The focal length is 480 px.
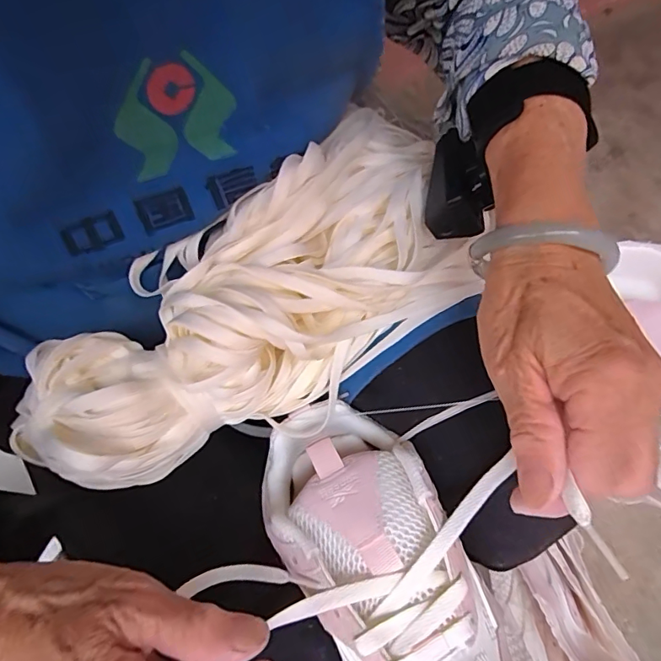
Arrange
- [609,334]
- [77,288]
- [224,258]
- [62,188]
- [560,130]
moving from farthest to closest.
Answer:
[77,288], [224,258], [62,188], [560,130], [609,334]

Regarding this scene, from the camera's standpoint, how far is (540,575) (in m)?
0.351

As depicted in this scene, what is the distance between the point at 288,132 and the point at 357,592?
263mm

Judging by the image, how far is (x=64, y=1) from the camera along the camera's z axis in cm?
20.1

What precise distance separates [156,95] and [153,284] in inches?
4.48

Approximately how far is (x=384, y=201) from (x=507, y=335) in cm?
14.1

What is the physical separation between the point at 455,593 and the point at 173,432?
0.168m

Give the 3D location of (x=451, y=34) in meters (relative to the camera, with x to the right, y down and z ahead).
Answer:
(0.073, -0.178, 0.291)

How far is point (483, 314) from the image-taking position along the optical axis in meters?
0.216

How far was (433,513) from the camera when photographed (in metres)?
0.239

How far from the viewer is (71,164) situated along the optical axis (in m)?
0.246

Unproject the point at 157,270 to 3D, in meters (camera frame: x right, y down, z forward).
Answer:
(-0.110, -0.038, 0.316)

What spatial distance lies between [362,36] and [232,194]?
114mm

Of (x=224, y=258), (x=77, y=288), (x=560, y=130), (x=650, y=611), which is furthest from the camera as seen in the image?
(x=650, y=611)

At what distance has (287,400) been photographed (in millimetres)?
306

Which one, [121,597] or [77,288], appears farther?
[77,288]

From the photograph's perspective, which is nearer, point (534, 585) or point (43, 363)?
point (43, 363)

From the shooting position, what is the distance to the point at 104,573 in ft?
0.665

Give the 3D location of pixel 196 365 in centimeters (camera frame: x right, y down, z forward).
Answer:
(-7.4, 2.0, 27.3)

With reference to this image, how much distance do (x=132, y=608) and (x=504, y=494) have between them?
0.569 feet

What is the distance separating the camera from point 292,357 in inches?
11.77

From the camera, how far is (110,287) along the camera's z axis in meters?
0.317
